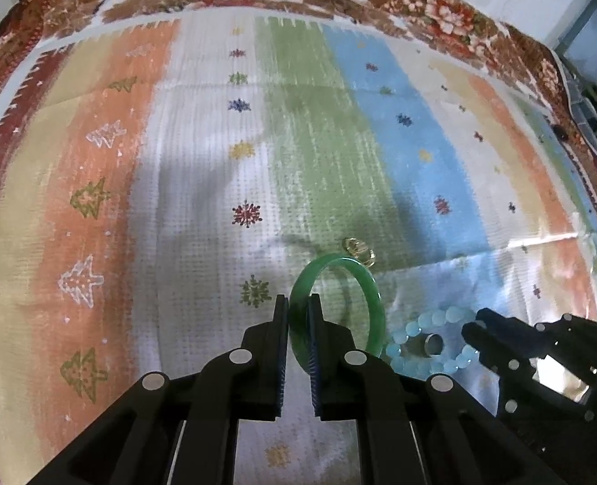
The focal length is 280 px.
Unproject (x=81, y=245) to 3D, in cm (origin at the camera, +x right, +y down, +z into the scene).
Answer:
(-16.5, 0.4, 16.6)

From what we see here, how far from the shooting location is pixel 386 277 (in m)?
0.21

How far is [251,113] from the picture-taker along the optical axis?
24.7 cm

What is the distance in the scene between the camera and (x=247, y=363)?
76mm

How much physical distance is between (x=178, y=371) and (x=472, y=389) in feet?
0.79

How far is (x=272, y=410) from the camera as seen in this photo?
0.07 m

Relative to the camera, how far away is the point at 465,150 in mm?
305

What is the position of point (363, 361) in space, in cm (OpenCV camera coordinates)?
(1.9, 3.5, 7.6)

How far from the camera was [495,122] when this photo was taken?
0.38 m

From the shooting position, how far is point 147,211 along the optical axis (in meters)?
0.19

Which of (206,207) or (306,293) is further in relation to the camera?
(206,207)

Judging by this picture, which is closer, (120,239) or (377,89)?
(120,239)

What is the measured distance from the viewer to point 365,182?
0.24 metres

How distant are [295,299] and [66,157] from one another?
249 mm

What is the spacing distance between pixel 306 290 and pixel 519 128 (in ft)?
1.95

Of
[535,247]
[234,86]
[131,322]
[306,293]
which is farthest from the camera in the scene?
[535,247]

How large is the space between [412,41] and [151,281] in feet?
1.99

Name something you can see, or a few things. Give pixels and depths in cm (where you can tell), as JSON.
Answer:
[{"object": "green bangle", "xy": [376, 305]}, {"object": "earrings", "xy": [358, 250]}, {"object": "striped cloth", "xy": [201, 218], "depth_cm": 19.8}, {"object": "small silver ring", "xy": [432, 342]}, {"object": "bracelet", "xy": [417, 323]}]
